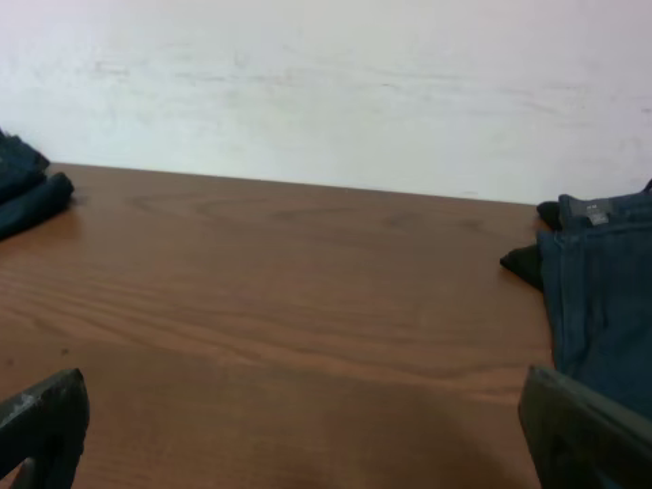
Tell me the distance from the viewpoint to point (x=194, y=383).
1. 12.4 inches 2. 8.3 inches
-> 1. 12.4 inches
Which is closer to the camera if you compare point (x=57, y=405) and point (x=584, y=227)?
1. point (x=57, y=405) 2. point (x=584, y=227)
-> 1. point (x=57, y=405)
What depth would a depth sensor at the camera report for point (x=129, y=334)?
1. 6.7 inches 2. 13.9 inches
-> 2. 13.9 inches
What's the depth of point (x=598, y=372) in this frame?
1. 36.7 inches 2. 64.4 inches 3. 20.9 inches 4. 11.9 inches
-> 4. 11.9 inches
